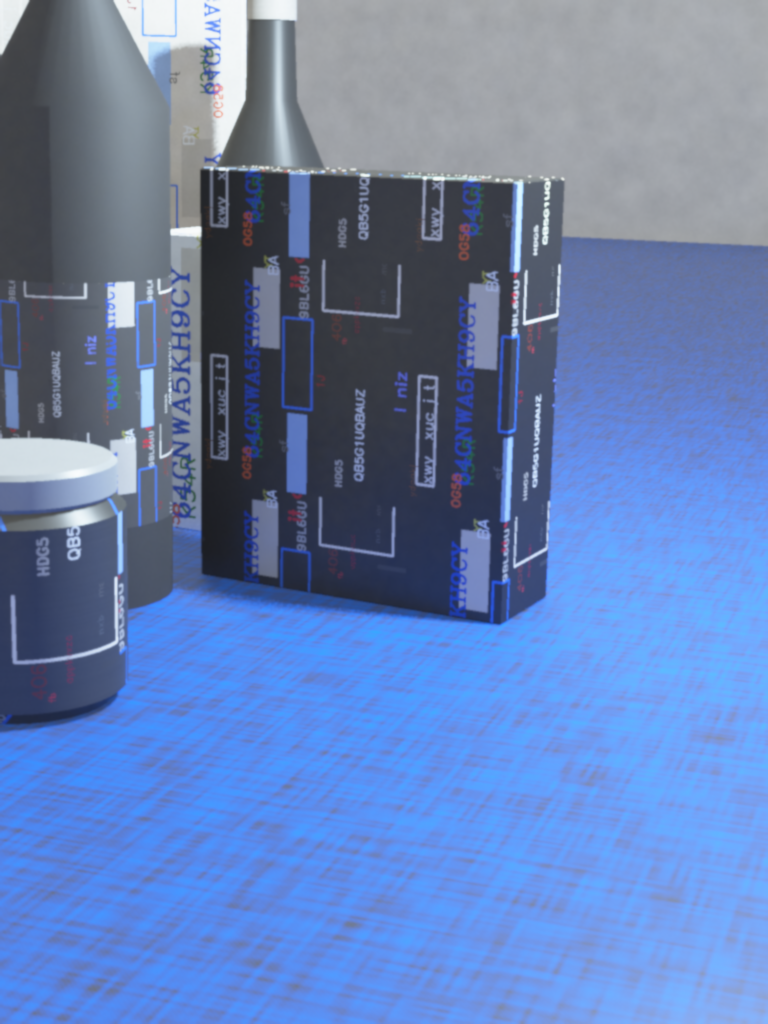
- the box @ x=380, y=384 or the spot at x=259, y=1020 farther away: The box @ x=380, y=384
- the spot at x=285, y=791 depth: 24.0 in
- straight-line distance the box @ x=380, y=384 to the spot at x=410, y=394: 0.6 in
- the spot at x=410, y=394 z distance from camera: 31.7 in
